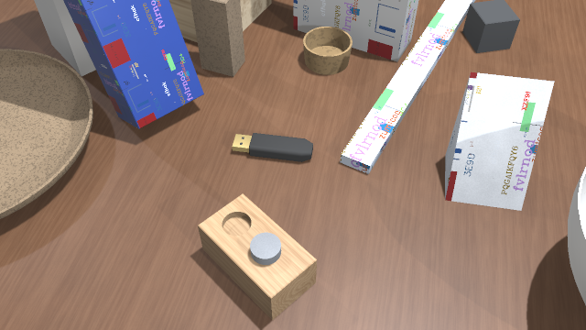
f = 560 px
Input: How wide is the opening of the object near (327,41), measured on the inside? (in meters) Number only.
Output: 0.03
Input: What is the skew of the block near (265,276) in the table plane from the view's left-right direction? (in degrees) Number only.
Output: 47
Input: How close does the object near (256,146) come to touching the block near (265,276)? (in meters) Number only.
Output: 0.05
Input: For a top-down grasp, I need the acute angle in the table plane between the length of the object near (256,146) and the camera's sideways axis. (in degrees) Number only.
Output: 9
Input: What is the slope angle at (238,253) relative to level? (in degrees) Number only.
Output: 0
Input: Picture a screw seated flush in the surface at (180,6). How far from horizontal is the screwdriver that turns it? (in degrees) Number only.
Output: 0
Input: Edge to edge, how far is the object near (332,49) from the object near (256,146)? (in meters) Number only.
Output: 0.08
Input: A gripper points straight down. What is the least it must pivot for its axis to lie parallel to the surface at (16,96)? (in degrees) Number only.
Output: 90
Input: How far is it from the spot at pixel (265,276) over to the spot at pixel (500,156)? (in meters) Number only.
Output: 0.16
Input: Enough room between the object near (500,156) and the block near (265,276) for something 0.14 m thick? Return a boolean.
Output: false
